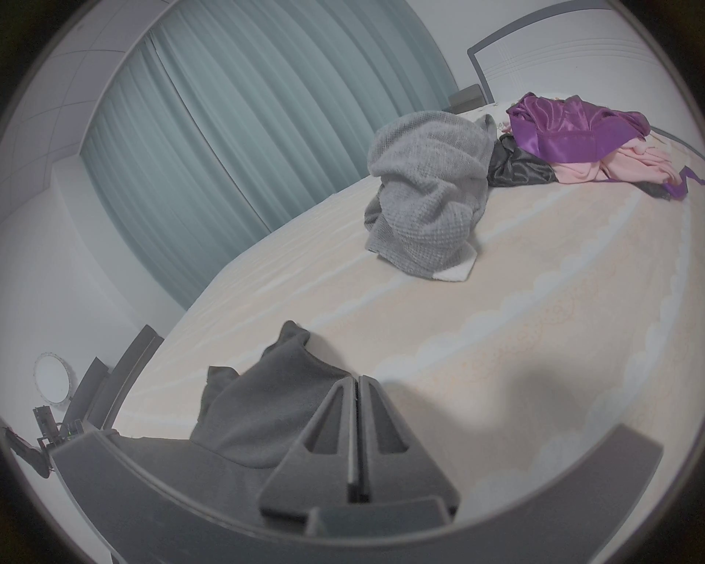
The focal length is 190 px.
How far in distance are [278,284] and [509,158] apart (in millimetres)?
402

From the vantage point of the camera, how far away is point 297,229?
663 mm

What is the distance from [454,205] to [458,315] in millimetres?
77

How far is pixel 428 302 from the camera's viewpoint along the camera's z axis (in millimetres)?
131

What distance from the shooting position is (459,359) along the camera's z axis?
9.1 cm

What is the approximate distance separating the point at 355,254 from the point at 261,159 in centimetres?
131.3

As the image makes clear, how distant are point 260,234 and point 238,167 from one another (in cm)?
52.8

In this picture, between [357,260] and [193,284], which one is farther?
[193,284]

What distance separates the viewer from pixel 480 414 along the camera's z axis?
0.065 meters

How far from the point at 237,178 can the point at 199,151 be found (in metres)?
0.396

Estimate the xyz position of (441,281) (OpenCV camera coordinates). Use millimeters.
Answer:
(70, 0, 139)

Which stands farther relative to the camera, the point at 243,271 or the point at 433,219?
the point at 243,271

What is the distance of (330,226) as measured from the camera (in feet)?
1.409

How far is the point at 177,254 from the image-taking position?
147.0 centimetres

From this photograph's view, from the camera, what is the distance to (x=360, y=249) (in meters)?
0.251

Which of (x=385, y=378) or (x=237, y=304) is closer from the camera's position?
(x=385, y=378)

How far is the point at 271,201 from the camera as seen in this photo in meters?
1.250

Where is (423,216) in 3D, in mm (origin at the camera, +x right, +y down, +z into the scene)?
(50, -45, 123)

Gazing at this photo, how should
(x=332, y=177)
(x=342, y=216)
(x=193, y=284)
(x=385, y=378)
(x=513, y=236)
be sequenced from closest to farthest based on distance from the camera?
1. (x=385, y=378)
2. (x=513, y=236)
3. (x=342, y=216)
4. (x=332, y=177)
5. (x=193, y=284)

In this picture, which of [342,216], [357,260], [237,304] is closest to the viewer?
[357,260]

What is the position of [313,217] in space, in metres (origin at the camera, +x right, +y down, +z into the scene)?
(-0.145, -0.243, 0.690)

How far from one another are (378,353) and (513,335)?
0.083m

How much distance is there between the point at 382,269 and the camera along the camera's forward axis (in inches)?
7.49
